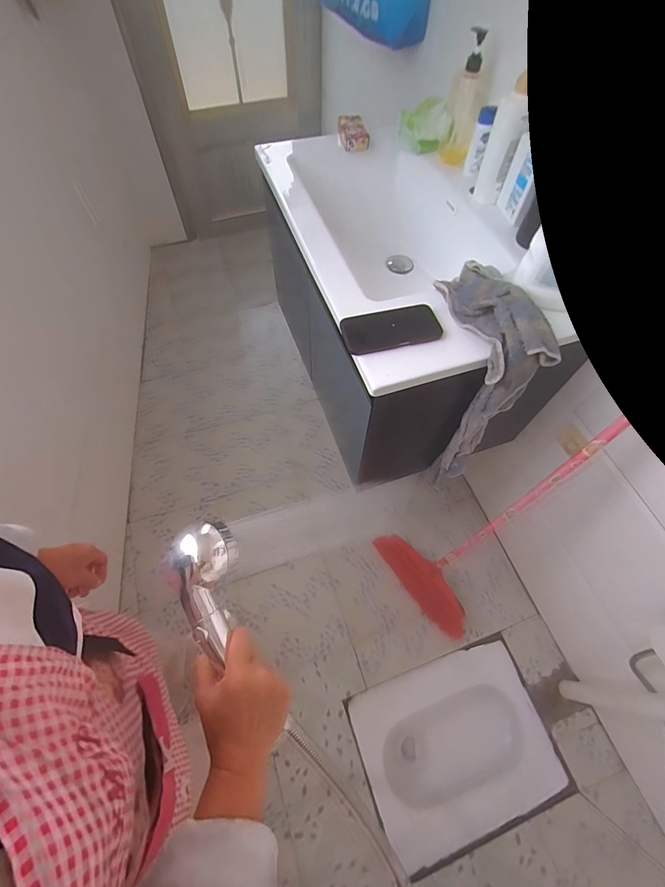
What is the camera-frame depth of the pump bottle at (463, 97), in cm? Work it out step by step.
Edges: (486, 28), (447, 164)
Real size across the line of sight ≈ 30.8 cm
Size in the image = √((486 − 447)² + (164 − 28)²) = 141 px
Focal length ≈ 370 px
Depth = focal length × real size / size in the image = 370 × 30.8 / 141 = 80.8 cm
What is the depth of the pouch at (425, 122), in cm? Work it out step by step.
Edges: (428, 97), (428, 153)
Real size across the line of sight ≈ 13.4 cm
Size in the image = 153 − 97 = 56 px
Depth = focal length × real size / size in the image = 370 × 13.4 / 56 = 88.5 cm
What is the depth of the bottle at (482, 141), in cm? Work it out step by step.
Edges: (489, 105), (468, 177)
Real size across the line of sight ≈ 15.8 cm
Size in the image = √((489 − 468)² + (177 − 105)²) = 75 px
Depth = focal length × real size / size in the image = 370 × 15.8 / 75 = 77.9 cm
